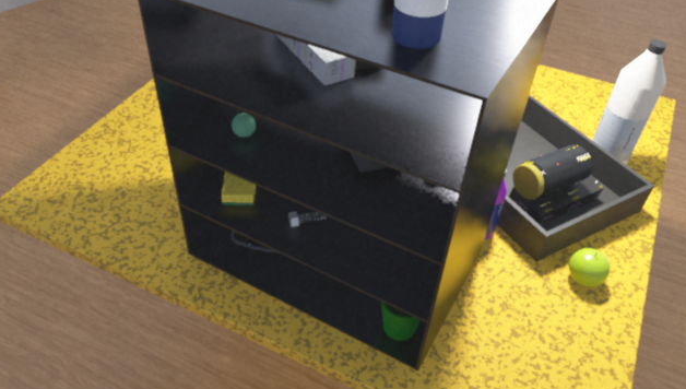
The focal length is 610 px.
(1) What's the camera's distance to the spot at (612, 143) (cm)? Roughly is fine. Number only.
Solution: 137
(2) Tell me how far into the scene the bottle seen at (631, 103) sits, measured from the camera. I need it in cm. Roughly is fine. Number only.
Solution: 129
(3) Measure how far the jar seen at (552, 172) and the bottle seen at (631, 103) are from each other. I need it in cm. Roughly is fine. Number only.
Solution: 24
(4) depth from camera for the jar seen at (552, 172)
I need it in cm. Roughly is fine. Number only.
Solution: 123
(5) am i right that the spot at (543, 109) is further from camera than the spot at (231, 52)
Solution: Yep.
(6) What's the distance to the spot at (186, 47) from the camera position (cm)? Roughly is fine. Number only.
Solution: 95
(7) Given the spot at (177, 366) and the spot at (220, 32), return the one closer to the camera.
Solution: spot at (220, 32)
